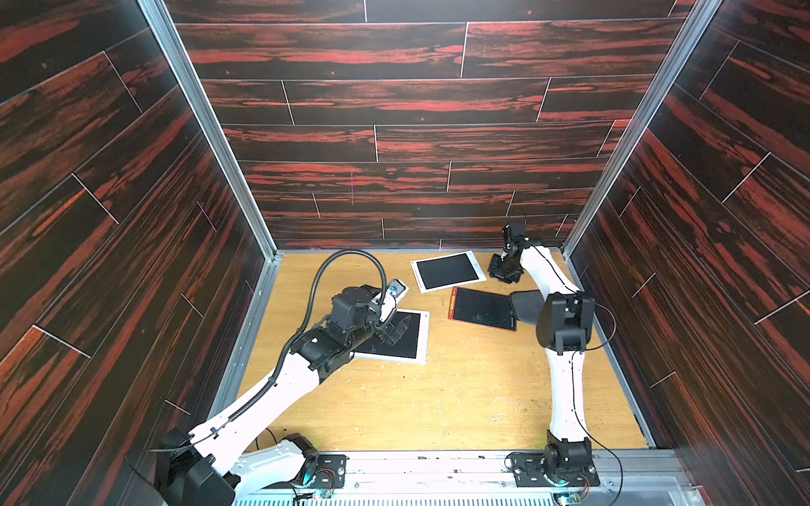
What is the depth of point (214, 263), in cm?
90.2
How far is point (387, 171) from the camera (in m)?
0.977
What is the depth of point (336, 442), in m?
0.802
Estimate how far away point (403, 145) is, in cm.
90.8
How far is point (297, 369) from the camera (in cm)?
49.8
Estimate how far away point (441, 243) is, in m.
1.232
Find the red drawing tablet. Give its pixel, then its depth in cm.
(469, 306), 107.3 cm
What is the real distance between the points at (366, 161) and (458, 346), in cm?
63.8
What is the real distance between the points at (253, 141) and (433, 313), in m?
0.761
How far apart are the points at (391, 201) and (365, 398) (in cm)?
63.4
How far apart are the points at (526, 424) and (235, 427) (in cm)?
71.4
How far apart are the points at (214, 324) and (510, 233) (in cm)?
90.3
